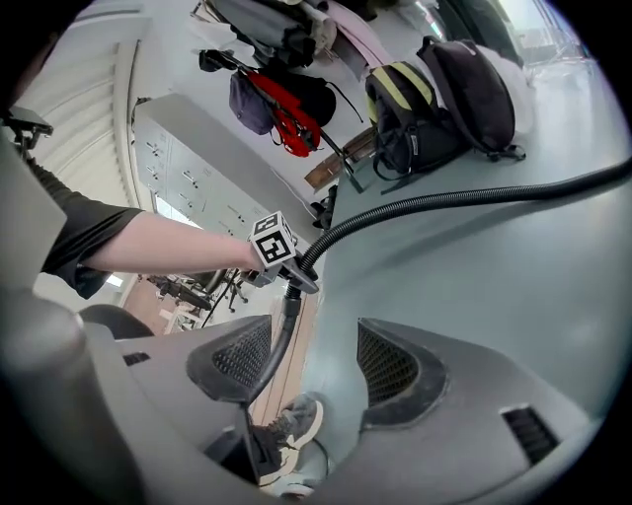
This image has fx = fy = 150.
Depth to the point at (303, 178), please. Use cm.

123.7

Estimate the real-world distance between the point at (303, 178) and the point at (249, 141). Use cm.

55.8

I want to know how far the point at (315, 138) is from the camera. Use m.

0.665

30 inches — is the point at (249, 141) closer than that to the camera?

no

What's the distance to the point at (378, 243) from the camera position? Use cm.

46.7

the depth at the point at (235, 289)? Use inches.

83.6

